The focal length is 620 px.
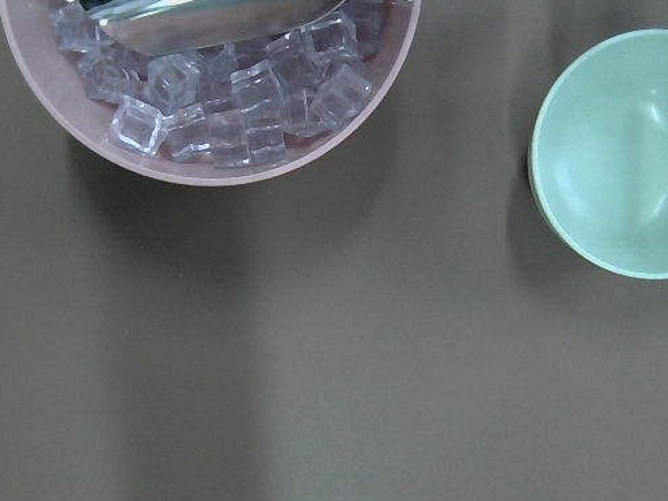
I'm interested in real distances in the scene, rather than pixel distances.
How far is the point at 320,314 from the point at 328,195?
7.6 centimetres

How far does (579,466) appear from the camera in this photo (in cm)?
39.7

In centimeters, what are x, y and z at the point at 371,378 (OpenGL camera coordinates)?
(2.4, -8.2, -39.5)

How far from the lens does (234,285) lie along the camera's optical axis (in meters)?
0.395

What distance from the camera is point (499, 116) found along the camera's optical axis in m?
0.397

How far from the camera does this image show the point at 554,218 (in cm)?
34.3

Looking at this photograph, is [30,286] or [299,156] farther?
[30,286]

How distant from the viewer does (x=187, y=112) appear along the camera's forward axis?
0.337 m

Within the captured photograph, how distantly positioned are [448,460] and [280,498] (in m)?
0.111

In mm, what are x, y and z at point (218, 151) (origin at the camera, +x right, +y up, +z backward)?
(-63, 55, -343)

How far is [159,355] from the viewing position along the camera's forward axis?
39.4cm

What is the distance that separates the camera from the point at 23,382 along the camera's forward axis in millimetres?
393

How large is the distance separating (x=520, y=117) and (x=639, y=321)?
151 millimetres

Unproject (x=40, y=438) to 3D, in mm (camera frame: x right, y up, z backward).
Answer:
(-186, -120, -393)

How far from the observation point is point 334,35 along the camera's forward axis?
1.088 ft

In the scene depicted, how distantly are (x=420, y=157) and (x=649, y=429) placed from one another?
9.03 inches

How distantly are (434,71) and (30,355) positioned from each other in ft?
1.027

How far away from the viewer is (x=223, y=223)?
39.5cm

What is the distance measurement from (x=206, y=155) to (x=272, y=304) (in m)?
0.105

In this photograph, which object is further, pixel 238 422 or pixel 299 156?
pixel 238 422
